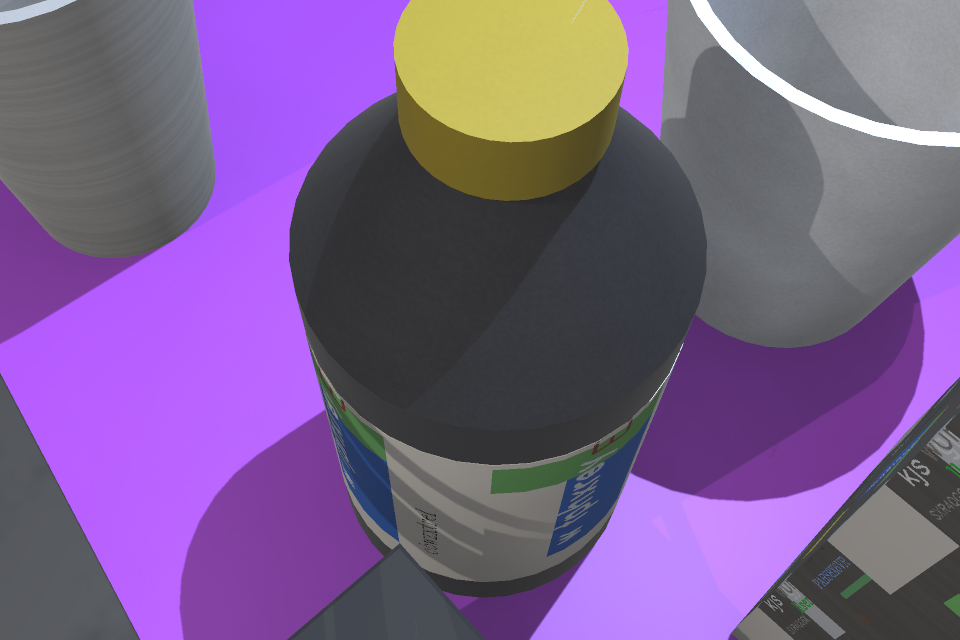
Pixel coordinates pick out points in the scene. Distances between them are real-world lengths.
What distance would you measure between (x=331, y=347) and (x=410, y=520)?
2.39 inches

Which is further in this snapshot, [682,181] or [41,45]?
[41,45]

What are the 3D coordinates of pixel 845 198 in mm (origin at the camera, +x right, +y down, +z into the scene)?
(70, -23, 217)

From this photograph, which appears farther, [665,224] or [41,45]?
[41,45]

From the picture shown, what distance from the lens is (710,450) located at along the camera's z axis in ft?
0.928

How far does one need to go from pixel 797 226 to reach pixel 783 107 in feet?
0.127

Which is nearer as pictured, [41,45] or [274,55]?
[41,45]

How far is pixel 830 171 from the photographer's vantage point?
0.689ft

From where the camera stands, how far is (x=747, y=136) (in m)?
0.216

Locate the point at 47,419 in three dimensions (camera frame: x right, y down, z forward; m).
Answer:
(-0.108, 0.025, 0.283)

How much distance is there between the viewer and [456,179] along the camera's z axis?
0.148 metres

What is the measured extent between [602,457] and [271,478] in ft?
0.358

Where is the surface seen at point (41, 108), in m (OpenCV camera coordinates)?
(-0.091, -0.044, 0.235)

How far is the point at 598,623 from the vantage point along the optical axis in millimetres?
263

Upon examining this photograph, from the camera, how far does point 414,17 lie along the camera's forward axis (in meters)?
0.146

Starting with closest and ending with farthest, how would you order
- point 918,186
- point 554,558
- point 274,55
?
point 918,186
point 554,558
point 274,55

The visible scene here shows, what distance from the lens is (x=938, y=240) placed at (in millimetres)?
239

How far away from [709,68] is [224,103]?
166mm

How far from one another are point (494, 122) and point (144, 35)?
124 millimetres

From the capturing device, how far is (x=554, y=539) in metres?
0.232

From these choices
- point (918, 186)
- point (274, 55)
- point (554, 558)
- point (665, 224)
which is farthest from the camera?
point (274, 55)

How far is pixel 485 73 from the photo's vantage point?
143 mm

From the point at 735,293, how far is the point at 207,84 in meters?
0.165
